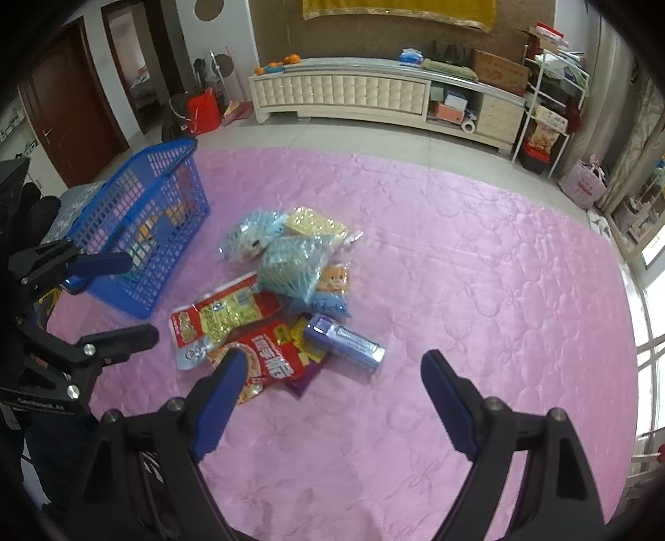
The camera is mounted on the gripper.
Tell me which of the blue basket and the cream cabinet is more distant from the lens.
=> the cream cabinet
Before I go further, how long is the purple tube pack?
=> roughly 7.4 cm
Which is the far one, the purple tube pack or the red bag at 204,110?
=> the red bag
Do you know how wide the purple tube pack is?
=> roughly 2.4 cm
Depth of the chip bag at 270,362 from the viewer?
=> roughly 21.8 cm
